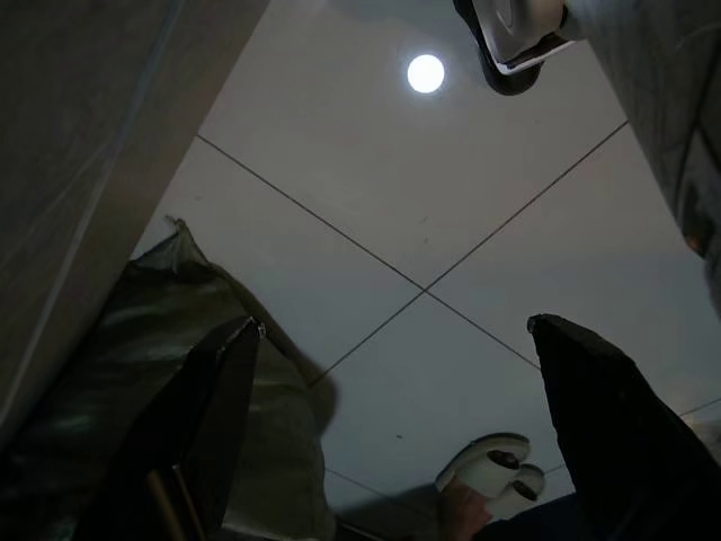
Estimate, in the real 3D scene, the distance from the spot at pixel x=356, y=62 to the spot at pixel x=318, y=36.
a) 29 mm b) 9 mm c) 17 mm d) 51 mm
d) 51 mm
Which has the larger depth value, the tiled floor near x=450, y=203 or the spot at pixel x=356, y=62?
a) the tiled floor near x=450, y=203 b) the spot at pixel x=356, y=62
a) the tiled floor near x=450, y=203
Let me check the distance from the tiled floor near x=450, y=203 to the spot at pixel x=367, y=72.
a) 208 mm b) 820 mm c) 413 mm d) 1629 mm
a) 208 mm
